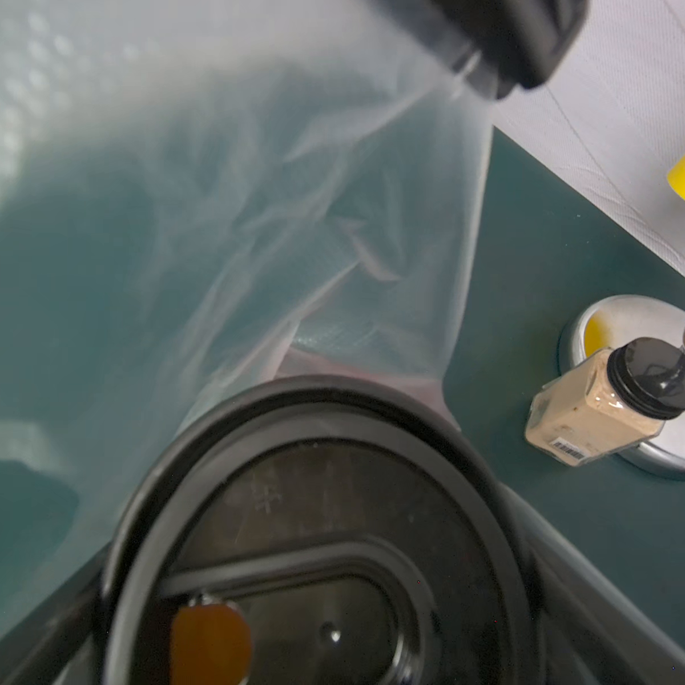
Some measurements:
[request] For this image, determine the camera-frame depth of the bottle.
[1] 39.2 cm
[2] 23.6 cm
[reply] 2
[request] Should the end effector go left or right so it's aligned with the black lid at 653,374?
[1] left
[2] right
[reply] 2
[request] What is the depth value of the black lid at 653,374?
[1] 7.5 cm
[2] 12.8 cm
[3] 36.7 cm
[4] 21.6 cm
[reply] 4
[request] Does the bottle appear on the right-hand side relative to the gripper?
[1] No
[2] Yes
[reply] 2
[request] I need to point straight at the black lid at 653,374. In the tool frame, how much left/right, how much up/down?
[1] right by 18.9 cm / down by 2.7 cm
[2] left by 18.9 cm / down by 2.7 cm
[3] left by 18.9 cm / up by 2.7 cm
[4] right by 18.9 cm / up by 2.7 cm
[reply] 1
